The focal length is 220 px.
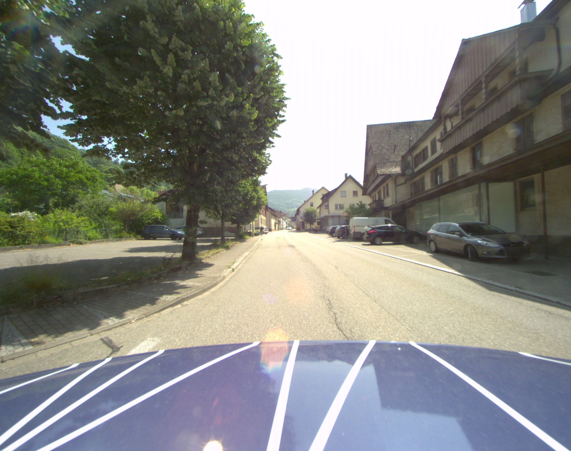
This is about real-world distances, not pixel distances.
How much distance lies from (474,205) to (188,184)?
1559cm

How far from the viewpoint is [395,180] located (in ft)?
77.0

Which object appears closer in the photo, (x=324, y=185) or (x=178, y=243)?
(x=178, y=243)

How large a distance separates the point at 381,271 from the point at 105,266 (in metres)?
10.2

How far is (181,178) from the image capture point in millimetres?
7635

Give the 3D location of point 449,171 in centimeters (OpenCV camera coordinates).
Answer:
(1189, -392, 1567)

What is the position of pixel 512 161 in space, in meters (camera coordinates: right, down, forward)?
(7.69, -2.15, 7.22)

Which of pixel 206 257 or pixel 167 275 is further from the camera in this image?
pixel 206 257

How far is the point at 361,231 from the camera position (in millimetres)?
20726

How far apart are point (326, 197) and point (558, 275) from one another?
1880 inches

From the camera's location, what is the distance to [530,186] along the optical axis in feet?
34.0

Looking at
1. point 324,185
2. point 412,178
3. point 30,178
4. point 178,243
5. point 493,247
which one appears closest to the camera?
point 493,247

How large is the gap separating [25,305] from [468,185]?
15.4 metres

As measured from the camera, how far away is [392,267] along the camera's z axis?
331 inches

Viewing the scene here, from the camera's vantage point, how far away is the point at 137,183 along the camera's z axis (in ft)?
30.9

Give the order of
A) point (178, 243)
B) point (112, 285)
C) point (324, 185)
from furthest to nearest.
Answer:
point (324, 185) > point (178, 243) > point (112, 285)

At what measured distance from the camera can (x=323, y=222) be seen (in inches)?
2224

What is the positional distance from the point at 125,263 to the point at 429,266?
12.0 metres

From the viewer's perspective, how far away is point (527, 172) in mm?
8032

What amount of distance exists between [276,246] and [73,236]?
549 inches

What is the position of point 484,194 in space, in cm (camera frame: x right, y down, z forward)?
(974, -152, 1046)

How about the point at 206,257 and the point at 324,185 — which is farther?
the point at 324,185

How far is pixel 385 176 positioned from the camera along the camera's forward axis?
23832 millimetres
